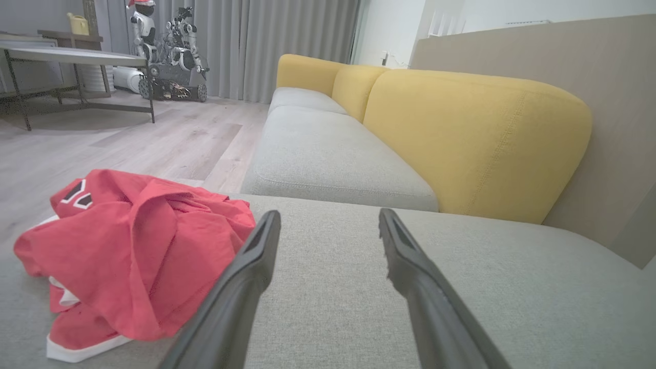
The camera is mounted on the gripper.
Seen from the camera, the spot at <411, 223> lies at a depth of 0.458 meters.
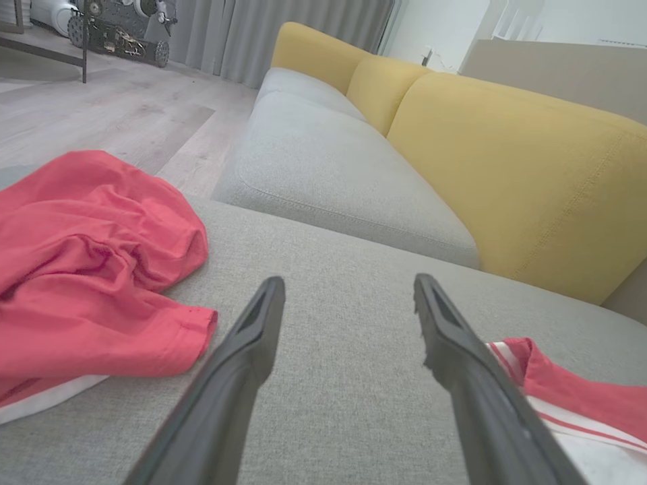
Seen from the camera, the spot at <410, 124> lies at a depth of 1.327 meters.
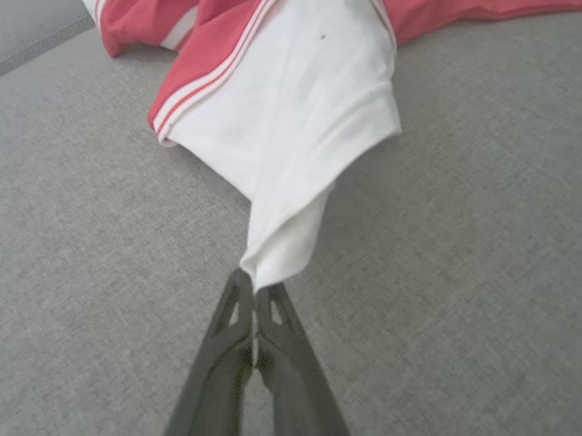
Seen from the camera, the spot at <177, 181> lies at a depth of 0.165 meters.
